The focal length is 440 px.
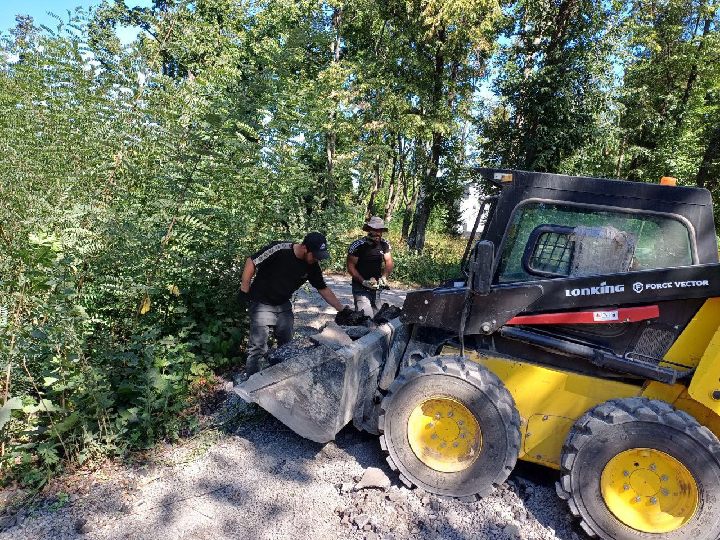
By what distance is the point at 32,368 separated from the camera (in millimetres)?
3270

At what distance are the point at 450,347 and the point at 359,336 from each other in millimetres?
1013

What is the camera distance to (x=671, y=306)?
2.99 m

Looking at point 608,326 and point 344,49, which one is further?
point 344,49

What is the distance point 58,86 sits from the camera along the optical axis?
4.05 metres

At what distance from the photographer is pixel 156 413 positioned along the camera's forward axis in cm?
370

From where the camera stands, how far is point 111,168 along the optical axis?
3930 millimetres

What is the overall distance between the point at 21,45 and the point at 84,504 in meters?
4.00

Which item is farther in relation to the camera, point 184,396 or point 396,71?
point 396,71

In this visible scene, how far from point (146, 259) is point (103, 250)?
336 millimetres

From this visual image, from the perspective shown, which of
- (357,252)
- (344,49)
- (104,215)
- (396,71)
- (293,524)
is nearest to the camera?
(293,524)

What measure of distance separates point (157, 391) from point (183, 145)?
6.77 ft

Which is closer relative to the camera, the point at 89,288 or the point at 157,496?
the point at 157,496

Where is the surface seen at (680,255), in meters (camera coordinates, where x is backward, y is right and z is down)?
(-3.01, 2.17, -0.10)

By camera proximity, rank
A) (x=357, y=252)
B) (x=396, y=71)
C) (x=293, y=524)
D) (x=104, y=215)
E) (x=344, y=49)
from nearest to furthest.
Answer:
(x=293, y=524) < (x=104, y=215) < (x=357, y=252) < (x=396, y=71) < (x=344, y=49)

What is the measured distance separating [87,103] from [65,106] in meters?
0.30

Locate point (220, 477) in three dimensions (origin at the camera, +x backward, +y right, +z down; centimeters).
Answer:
(-327, -102, 153)

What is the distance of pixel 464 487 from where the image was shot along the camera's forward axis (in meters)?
3.09

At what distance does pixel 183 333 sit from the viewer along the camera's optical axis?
4.07 m

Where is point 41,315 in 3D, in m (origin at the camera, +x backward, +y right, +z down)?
(-3.13, -2.24, 0.32)

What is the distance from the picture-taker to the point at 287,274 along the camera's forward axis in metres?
4.43

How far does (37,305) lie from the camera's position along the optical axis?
322 cm

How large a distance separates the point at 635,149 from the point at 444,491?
18.3 metres
